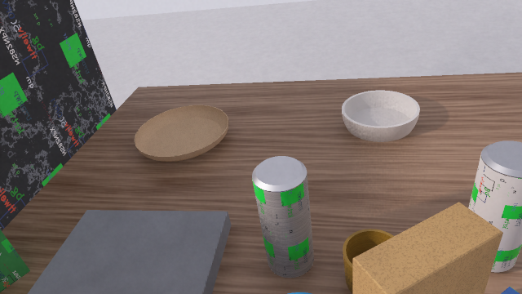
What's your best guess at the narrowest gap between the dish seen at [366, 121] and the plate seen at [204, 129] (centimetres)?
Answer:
19.4
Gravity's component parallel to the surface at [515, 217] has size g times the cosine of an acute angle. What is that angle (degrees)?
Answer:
0
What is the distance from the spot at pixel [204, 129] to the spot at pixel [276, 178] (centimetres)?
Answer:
37.3
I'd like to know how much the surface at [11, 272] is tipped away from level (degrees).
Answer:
90
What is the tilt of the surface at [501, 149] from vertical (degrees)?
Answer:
90
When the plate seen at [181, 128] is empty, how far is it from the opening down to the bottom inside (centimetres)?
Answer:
2.0
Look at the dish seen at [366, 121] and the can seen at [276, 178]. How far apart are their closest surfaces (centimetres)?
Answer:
22.7
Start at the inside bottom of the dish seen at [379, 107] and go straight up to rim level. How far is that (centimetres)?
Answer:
2.9
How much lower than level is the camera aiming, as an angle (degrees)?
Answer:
34
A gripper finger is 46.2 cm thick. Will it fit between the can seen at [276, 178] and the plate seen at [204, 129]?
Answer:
no
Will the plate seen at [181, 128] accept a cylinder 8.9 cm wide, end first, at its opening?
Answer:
yes
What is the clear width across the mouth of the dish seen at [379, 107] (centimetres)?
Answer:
11.4
